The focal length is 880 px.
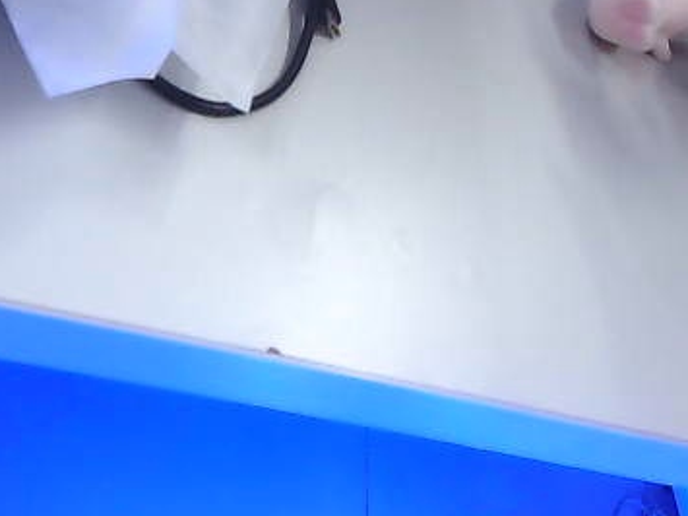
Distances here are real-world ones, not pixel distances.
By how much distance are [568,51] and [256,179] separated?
165 millimetres

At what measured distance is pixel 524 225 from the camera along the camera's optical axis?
11.16 inches

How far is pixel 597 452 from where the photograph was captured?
0.254 m

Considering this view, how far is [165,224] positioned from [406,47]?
0.412ft

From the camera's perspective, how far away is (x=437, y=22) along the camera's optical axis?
326mm

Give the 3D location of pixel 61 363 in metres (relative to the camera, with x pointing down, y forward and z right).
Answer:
(0.025, 0.208, -0.067)

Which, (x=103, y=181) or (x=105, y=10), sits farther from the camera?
(x=103, y=181)

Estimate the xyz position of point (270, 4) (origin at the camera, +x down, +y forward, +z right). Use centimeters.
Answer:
(-7.3, 24.8, -2.1)

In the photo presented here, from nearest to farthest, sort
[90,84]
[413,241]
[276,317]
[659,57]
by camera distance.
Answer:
1. [90,84]
2. [276,317]
3. [413,241]
4. [659,57]

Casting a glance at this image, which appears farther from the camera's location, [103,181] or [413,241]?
[413,241]

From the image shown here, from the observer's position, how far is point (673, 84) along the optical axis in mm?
369

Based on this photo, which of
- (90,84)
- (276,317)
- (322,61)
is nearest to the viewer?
(90,84)

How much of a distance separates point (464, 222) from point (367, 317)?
0.054 m

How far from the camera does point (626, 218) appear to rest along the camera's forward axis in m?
0.307

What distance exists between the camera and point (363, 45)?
0.987 feet

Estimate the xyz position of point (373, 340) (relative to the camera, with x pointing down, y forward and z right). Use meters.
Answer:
(0.022, 0.236, 0.008)

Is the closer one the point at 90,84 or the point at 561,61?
the point at 90,84

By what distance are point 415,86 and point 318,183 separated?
6.5cm

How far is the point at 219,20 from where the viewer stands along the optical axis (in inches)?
9.24

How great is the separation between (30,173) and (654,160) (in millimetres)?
226

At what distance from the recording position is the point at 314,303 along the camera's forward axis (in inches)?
9.23

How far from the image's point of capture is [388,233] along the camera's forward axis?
258mm

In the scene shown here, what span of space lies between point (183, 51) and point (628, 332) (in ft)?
0.522
